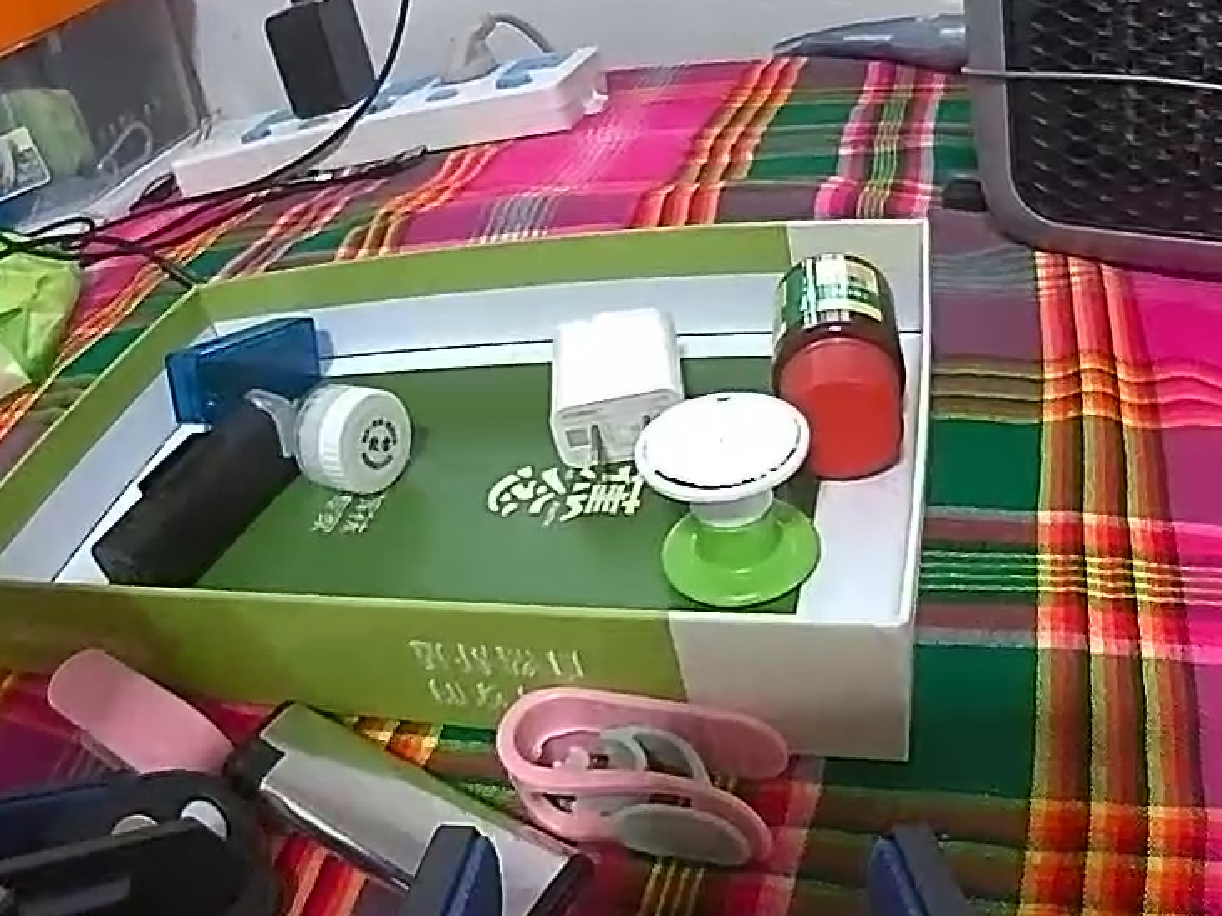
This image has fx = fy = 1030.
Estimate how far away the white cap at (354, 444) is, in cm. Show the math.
Physical size ≈ 2.7 cm
Edges: (354, 385), (354, 492)
Size in the image = 492 − 385 = 107 px
Distance = focal length × physical size / size in the image = 1030 × 2.7 / 107 = 26.0 cm
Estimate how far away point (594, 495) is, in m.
0.243
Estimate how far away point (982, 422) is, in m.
0.241
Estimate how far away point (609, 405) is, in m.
0.239
